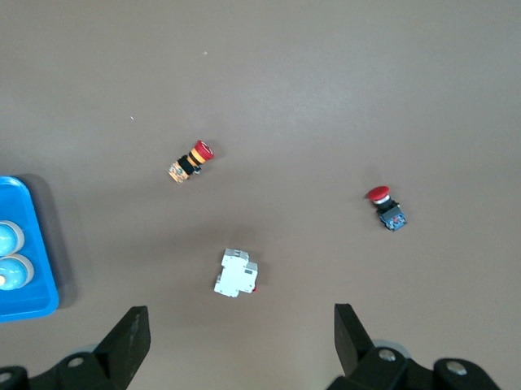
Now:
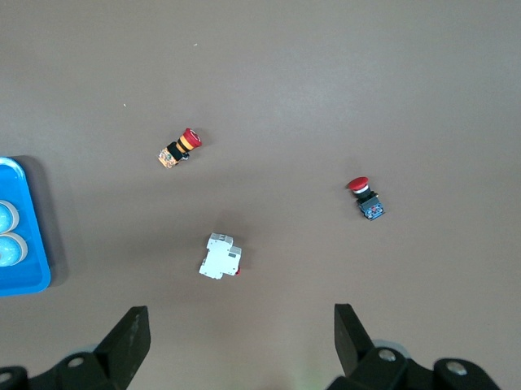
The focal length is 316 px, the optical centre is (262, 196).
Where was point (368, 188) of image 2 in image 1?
[389, 197]
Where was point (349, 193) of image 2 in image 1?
[369, 203]
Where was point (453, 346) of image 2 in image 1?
[481, 359]
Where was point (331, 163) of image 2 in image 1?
[350, 173]
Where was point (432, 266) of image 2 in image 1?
[457, 277]
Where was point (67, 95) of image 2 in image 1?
[72, 109]
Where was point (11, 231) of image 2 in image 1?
[16, 252]
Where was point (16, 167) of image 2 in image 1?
[20, 186]
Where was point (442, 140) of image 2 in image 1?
[465, 145]
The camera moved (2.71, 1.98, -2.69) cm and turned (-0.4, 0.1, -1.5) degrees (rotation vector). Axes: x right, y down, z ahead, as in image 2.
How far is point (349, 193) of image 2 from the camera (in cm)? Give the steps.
Same point in image 1: (369, 203)
Lens distortion: small
Corrected for the turn = (369, 203) rotated by (0.4, -0.1, 1.5) degrees = (368, 204)
Parallax in x = 368 − 349 = 19 px
Pixels from centre = 368 − 262 = 106 px
Depth = (focal length × move right − pixels from centre × move ahead) ÷ parallax = (316 × 2.71 − 106 × (-2.69)) ÷ 19 = (856.36 − (-285.14)) ÷ 19 = 1141.5 ÷ 19 = 60.1 cm
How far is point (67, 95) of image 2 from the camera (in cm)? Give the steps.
Same point in image 1: (72, 109)
Lens distortion: small
Corrected for the turn = (72, 109) rotated by (0.4, -0.1, 1.5) degrees = (73, 102)
Parallax in y = 102 − 95 = 7 px, too small to triangulate
Depth by eye ≈ 56.3 cm
